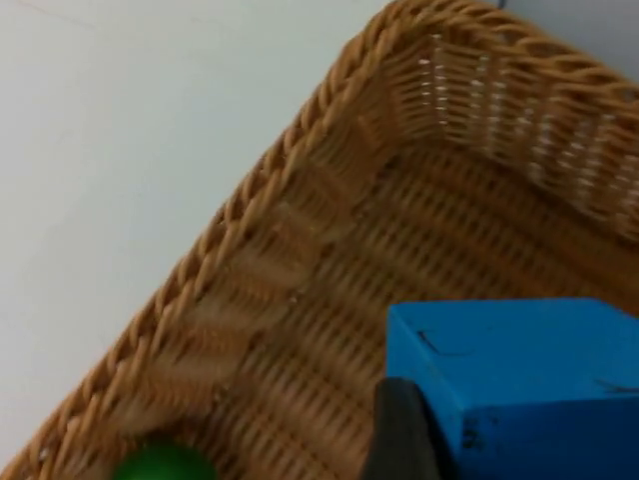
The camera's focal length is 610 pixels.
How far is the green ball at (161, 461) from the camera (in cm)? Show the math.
Real span ≈ 3.2 cm
Edge pixels: (125, 461), (207, 461)
Span in the image = 207 - 125 = 82 px
Distance = focal length * real span / span in the image = 610 * 3.2 / 82 = 23.8 cm
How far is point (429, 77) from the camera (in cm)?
25.3
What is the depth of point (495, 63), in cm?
23.5
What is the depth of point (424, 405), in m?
0.104
